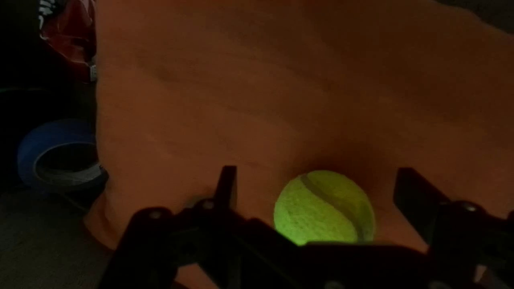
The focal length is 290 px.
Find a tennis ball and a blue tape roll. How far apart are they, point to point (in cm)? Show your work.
Tennis ball: pixel (321, 209), depth ≈ 16.4 cm
Blue tape roll: pixel (60, 156), depth ≈ 36.6 cm
Gap in the image plane ≈ 28.1 cm
Depth gap = 36.6 - 16.4 = 20.2 cm
Distance = √(gap in the image plane² + depth gap²) = √(28.1² + 20.2²) = 34.6 cm
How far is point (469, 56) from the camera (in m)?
0.18
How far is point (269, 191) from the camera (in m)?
0.21
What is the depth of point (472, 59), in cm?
17.9
